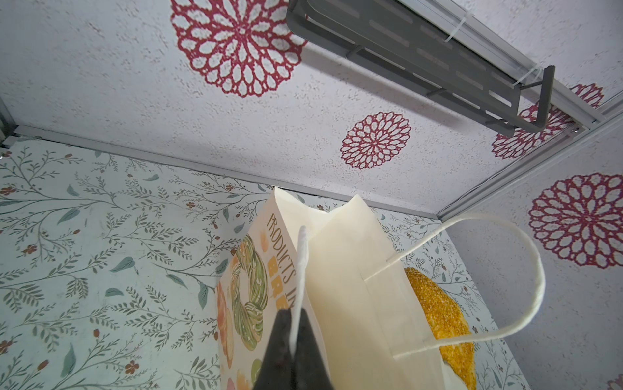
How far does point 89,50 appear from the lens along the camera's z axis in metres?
0.32

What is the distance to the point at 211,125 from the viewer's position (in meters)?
0.45

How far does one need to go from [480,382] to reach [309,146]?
620mm

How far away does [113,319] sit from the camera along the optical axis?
0.929 ft

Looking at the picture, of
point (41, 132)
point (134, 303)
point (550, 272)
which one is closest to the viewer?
point (134, 303)

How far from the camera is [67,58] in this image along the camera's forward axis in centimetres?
31.7

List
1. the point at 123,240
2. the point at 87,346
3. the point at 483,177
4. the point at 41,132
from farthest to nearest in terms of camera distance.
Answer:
the point at 483,177, the point at 41,132, the point at 123,240, the point at 87,346

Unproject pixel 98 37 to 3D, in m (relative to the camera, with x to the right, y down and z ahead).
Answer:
(-0.325, -0.225, 0.307)

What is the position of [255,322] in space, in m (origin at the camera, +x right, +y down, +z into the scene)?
(-0.058, 0.120, 0.219)

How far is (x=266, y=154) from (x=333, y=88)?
20.9 centimetres

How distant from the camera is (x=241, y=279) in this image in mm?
259

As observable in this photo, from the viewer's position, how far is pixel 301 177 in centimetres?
61.8

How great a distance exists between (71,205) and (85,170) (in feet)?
0.24

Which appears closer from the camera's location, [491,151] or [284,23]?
[284,23]

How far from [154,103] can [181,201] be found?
18.2 centimetres

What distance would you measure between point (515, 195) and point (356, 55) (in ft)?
2.33

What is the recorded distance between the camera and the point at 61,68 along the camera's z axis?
0.32 metres

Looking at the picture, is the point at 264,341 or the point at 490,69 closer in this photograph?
the point at 264,341

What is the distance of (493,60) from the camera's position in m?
0.42

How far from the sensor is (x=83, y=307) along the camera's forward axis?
0.27 metres

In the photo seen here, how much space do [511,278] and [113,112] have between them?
107.4 centimetres

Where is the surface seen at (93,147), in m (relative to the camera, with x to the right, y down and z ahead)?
(-0.430, -0.087, 0.396)

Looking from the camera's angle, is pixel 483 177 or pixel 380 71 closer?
pixel 380 71
